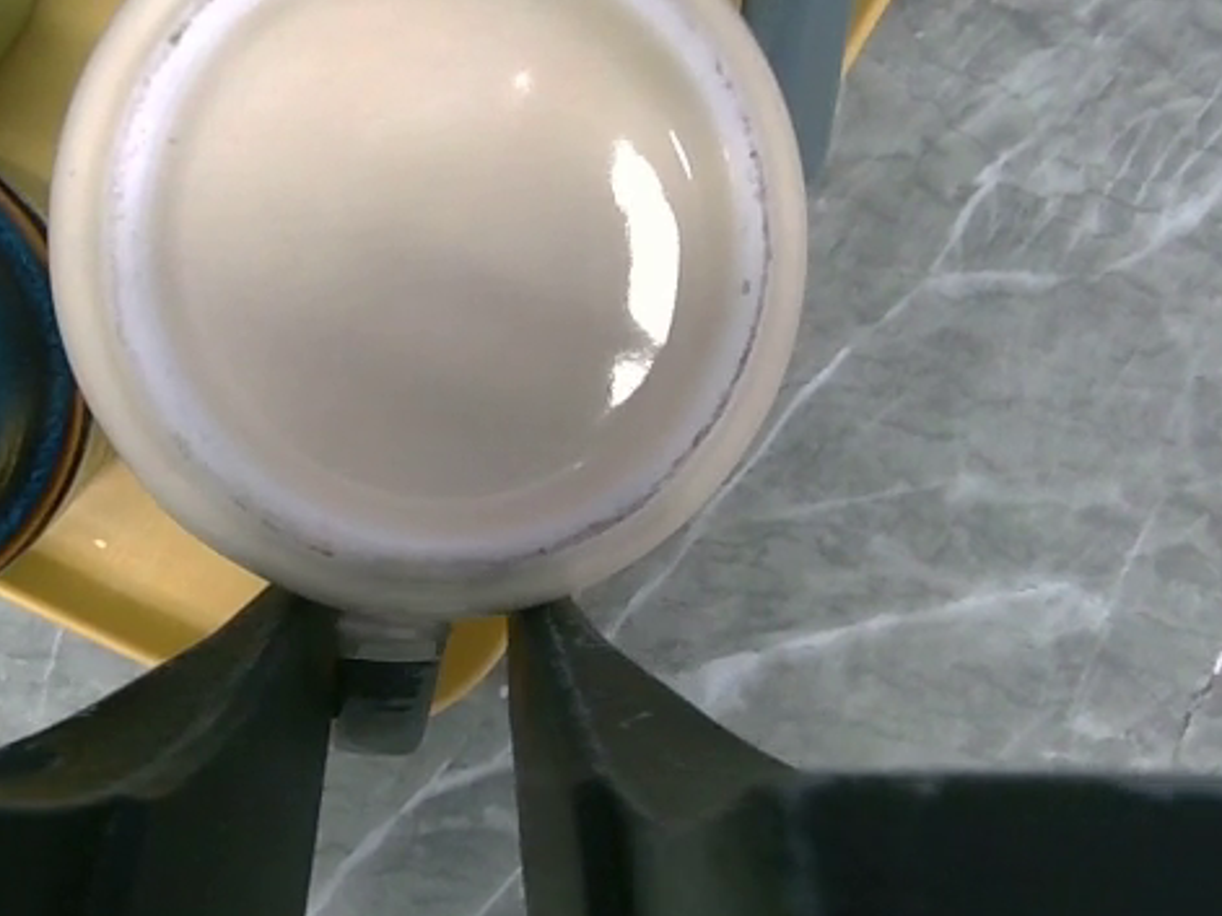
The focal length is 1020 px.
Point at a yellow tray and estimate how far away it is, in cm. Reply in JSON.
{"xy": [118, 574], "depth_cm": 19.3}
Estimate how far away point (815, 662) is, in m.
0.219
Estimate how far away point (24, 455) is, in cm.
11.8
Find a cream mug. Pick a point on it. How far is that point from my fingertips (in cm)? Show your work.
Where the fingertips would meet: pixel (423, 579), depth ≈ 14.9 cm
Cream mug: pixel (429, 216), depth ≈ 10.4 cm
Forward = object depth - fingertip depth = 10.4 - 14.9 = -4.5 cm
Right of the fingertips ≈ 0.2 cm
Down from the fingertips ≈ -4.2 cm
Distance = √(forward² + right² + down²) = √((-4.5)² + 0.2² + (-4.2)²) = 6.2 cm
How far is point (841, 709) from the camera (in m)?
0.222
